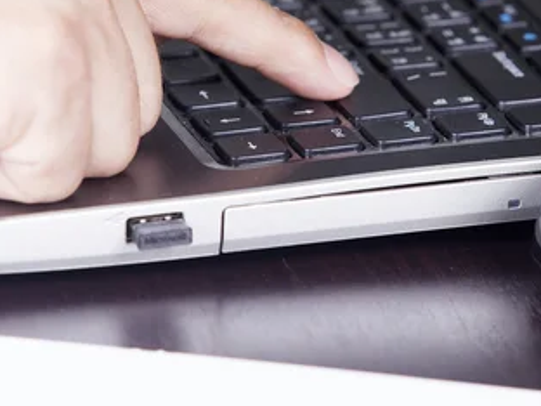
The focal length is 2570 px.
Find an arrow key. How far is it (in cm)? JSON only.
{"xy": [300, 115], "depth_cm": 64.0}
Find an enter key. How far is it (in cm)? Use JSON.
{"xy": [505, 78], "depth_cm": 66.0}
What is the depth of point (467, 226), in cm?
62.2
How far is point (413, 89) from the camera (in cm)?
65.1
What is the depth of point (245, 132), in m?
0.628
